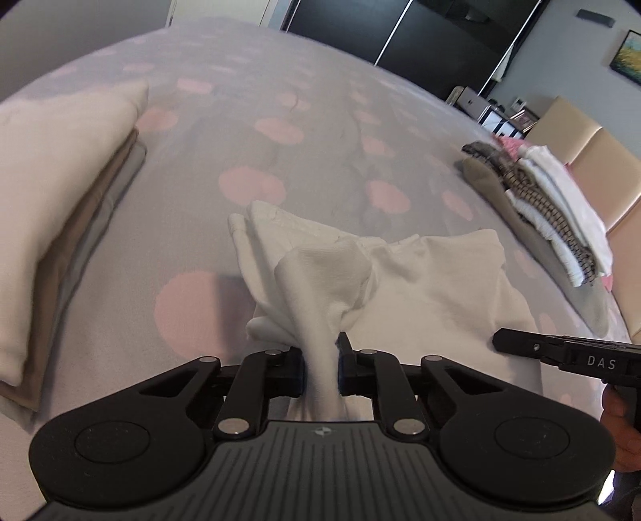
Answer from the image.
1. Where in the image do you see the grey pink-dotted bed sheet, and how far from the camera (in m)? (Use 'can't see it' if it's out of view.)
column 281, row 100, 0.485 metres
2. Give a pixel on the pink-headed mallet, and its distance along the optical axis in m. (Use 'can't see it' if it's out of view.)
can't see it
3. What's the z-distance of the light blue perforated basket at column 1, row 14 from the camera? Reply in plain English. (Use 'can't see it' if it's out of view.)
can't see it
